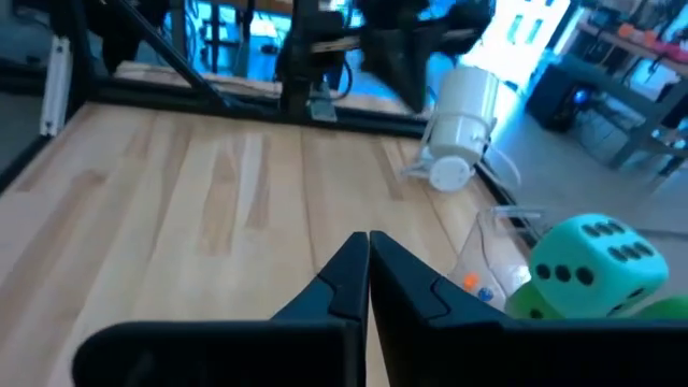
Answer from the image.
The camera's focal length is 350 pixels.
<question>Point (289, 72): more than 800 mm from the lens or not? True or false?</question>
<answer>False.</answer>
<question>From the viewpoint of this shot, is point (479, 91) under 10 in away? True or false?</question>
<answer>False.</answer>
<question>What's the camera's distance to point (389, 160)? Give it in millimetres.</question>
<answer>Maybe 664 mm.</answer>
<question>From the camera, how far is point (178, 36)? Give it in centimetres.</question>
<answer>Its depth is about 157.5 cm.</answer>
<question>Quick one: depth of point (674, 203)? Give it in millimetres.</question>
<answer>Estimated at 2709 mm.</answer>
